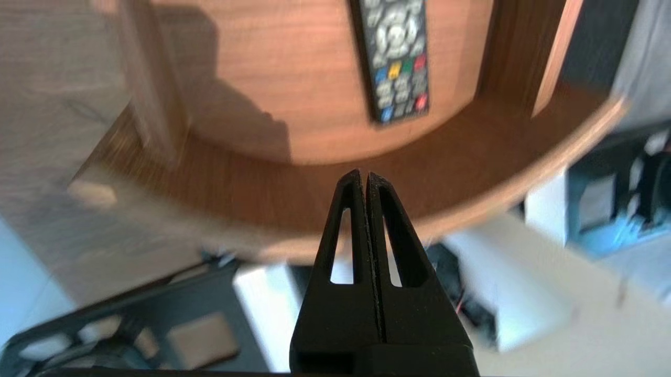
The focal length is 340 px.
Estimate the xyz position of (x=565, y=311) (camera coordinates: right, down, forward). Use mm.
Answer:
(132, 69, 195)

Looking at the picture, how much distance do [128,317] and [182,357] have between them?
72 mm

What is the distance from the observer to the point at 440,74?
0.943ft

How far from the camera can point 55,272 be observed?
81.2cm

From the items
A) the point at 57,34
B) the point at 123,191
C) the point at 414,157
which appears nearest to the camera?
the point at 123,191

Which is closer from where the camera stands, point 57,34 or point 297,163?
point 297,163

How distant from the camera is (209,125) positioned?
261 millimetres

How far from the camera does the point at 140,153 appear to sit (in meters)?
0.19

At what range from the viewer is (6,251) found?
0.71 metres

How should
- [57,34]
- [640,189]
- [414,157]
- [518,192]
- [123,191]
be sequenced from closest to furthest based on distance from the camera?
[123,191], [518,192], [414,157], [640,189], [57,34]

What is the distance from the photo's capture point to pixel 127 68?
0.17 m

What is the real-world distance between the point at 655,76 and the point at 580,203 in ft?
0.80

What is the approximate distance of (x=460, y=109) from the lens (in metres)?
0.31

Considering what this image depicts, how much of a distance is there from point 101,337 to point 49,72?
54.7 cm

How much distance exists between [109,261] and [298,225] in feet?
2.74

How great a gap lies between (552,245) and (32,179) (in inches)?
35.68

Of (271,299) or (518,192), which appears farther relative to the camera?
(271,299)

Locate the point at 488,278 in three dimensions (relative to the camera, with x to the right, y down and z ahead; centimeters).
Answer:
(12.6, 7.2, 28.3)

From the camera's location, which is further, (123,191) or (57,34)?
(57,34)

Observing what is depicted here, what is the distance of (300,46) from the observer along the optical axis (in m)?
0.25

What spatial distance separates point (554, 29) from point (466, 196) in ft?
0.42

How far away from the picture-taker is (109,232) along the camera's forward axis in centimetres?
79.8

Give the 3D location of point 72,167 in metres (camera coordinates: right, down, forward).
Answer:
(-0.550, -0.052, 0.699)
